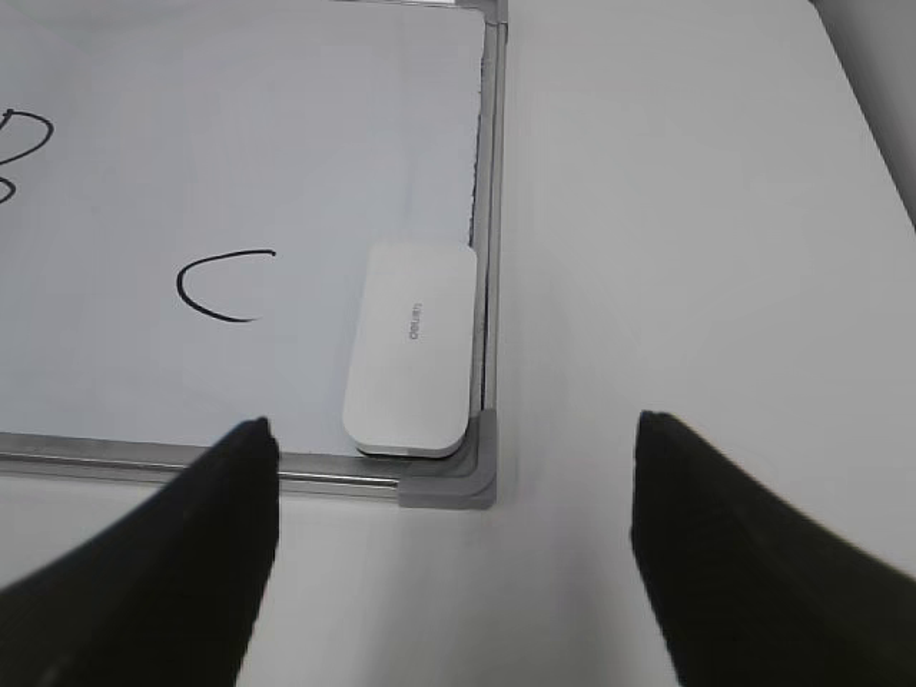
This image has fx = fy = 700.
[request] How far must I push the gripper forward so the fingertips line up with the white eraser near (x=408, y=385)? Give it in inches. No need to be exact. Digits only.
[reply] 8
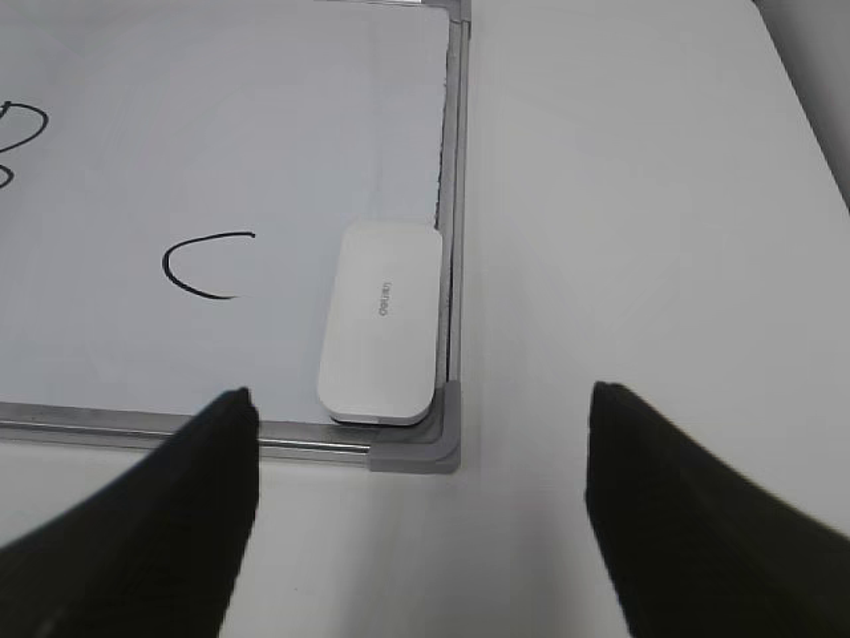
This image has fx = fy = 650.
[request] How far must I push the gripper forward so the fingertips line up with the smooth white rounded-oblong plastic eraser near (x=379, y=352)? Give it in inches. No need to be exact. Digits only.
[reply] 8
